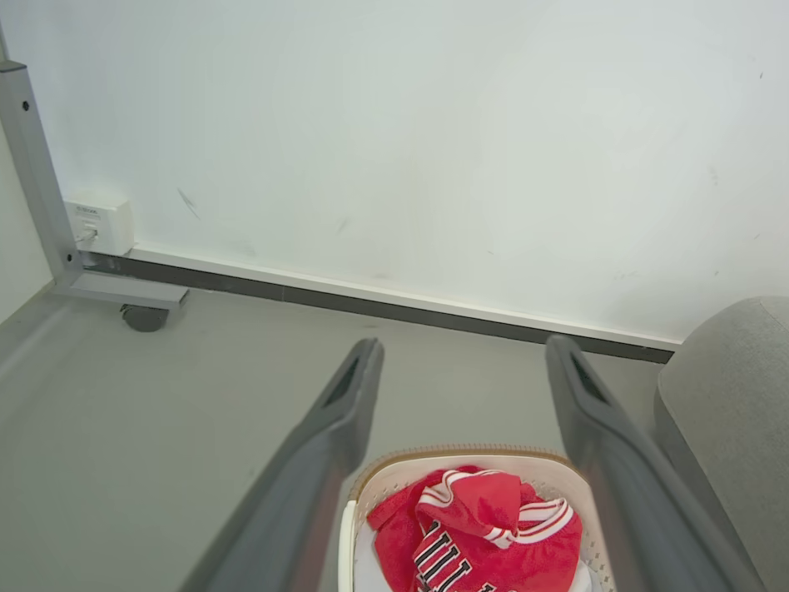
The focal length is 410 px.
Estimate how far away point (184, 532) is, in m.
0.46
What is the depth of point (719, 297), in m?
0.87
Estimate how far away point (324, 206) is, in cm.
71.4
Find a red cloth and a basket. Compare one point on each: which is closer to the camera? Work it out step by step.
Red cloth: at (484, 525), depth: about 38.0 cm
Basket: at (537, 465), depth: about 49.6 cm
Comparison: 38.0 < 49.6
Answer: red cloth
